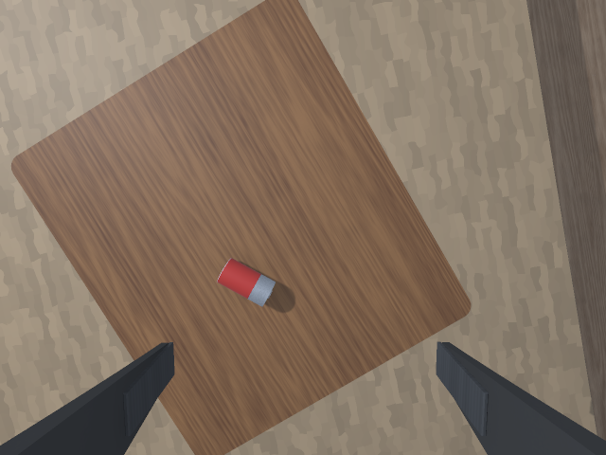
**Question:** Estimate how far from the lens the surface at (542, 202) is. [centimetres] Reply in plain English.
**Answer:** From where the picture was taken, the surface at (542, 202) is about 40.1 cm away.

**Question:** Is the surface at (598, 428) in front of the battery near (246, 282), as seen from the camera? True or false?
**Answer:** false

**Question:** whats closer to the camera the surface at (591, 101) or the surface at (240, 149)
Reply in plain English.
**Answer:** Of the surface at (591, 101) and the surface at (240, 149), the camera is closer to the surface at (240, 149).

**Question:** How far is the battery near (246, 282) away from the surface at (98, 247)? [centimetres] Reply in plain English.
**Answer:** A string stretched from the battery near (246, 282) to the surface at (98, 247) would measure 19.5 cm.

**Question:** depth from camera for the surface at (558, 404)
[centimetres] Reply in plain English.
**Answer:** From the lens, the surface at (558, 404) is about 41.7 cm away.

